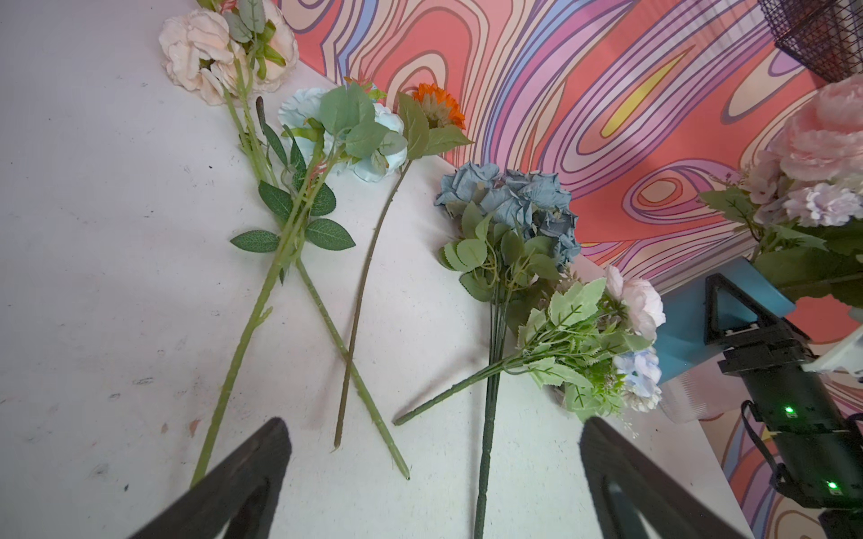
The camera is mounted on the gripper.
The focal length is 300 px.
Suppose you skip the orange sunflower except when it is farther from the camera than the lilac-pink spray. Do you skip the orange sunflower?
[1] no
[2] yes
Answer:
1
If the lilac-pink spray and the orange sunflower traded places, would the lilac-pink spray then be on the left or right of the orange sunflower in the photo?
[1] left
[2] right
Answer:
1
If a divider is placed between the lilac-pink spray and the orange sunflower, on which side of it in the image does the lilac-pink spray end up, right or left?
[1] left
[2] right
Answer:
2
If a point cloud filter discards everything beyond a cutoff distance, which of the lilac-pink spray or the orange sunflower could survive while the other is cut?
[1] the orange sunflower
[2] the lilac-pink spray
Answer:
2
